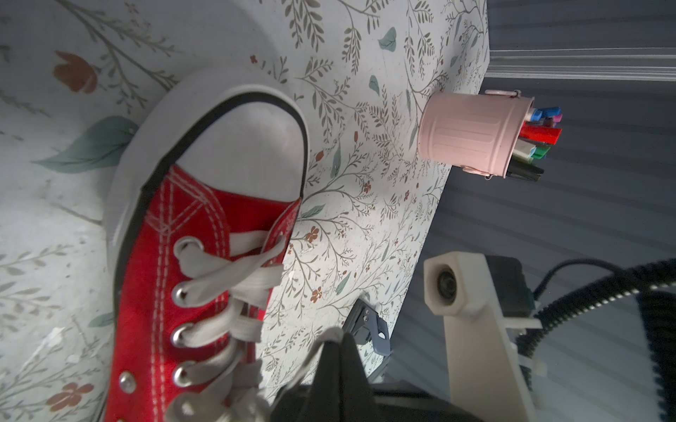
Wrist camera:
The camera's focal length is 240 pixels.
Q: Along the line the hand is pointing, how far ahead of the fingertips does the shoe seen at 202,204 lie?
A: About 1.9 centimetres
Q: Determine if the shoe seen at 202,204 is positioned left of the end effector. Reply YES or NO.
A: YES
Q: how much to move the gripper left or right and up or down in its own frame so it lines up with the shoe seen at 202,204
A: Left 5.1 centimetres, up 5.0 centimetres
